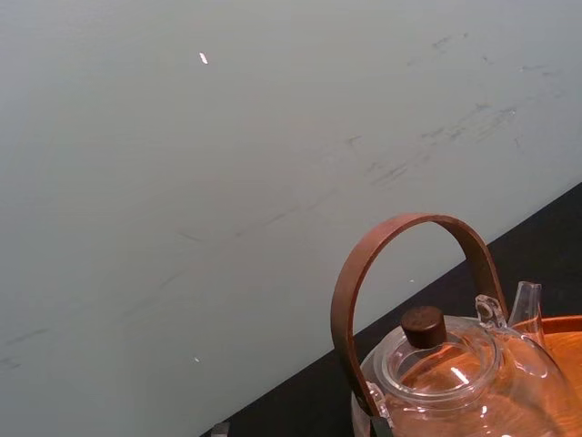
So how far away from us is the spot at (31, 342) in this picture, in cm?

37.6 centimeters, roughly.

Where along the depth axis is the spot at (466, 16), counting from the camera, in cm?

43.5 centimeters.

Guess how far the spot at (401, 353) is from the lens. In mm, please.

219 millimeters, roughly.

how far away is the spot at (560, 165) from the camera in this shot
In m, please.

Around 0.523 meters.

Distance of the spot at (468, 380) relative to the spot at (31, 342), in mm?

That's roughly 416 millimeters.

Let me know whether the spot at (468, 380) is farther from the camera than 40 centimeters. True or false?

False.

